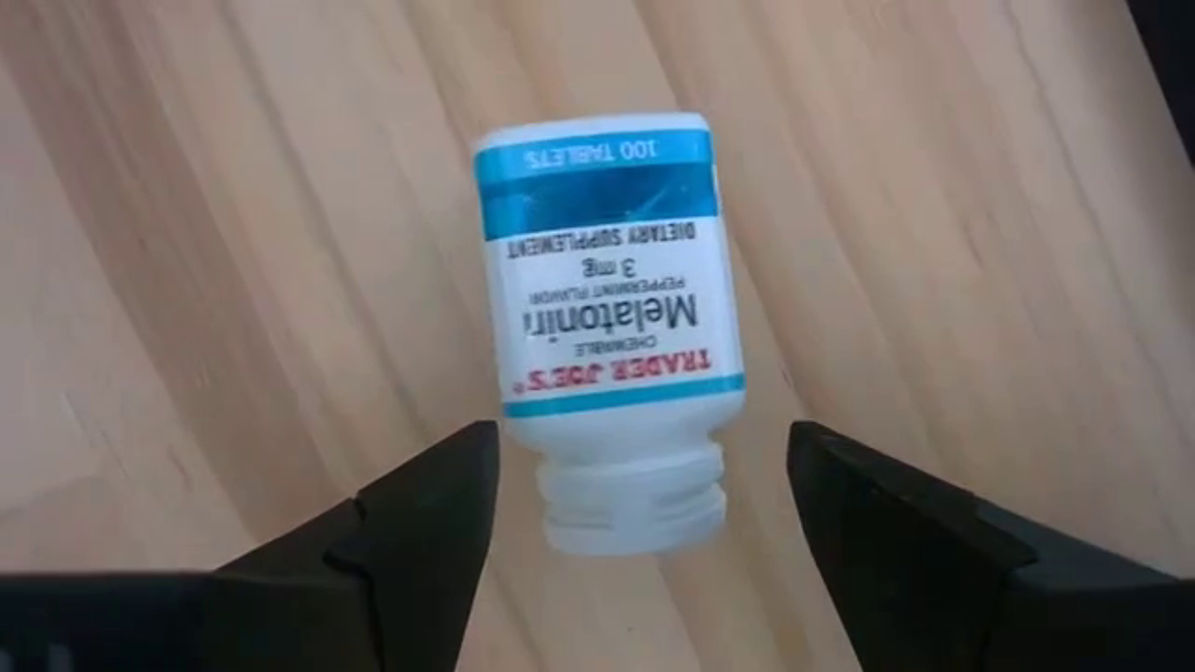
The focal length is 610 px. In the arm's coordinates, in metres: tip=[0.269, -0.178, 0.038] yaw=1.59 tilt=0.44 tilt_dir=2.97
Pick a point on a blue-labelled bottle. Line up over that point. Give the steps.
Blue-labelled bottle: pixel (611, 327)
Where the gripper would land: (651, 442)
Offset right in the picture ≈ -0.010 m
Offset up in the picture ≈ 0.019 m
Picture right, in the arm's axes = (cos(yaw), sin(yaw)) = (cos(1.59), sin(1.59)) = (-0.019, 1.000)
Picture up, in the arm's axes = (-sin(yaw), cos(yaw)) = (-1.000, -0.019)
Move = offset right × picture right + offset up × picture up = -0.010 × (-0.019, 1.000) + 0.019 × (-1.000, -0.019) = (-0.019, -0.010) m
Target = tip + move = (0.269, -0.178) + (-0.019, -0.010) = (0.250, -0.188) m
Distance to move = √((-0.019)² + (-0.010)²) = 0.021 m
Already lined up (within 0.02 m)? 0.021 ≥ 0.02, so no
